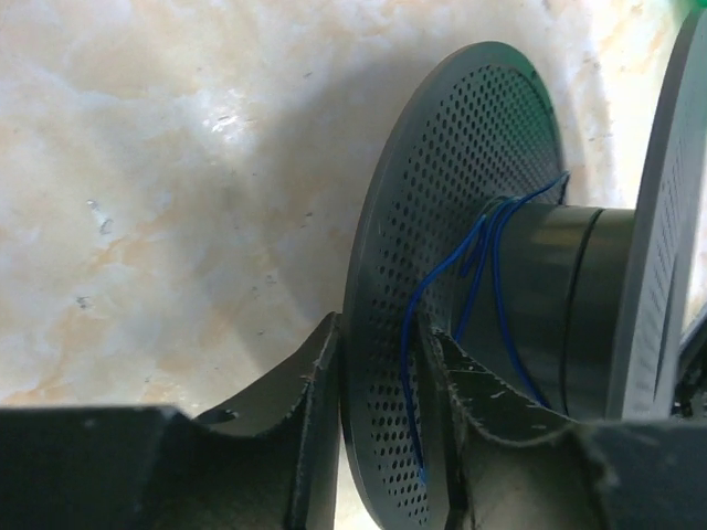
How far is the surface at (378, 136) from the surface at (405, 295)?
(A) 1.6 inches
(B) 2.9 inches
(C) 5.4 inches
(B) 2.9 inches

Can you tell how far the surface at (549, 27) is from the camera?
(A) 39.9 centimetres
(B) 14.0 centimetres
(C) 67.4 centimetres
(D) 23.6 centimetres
(D) 23.6 centimetres

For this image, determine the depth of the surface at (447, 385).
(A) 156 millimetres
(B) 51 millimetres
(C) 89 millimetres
(C) 89 millimetres

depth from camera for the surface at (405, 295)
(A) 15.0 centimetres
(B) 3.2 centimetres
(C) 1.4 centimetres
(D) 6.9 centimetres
(A) 15.0 centimetres

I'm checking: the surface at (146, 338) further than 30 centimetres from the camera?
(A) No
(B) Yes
(A) No

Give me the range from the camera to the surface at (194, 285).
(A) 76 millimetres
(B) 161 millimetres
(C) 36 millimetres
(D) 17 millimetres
(B) 161 millimetres

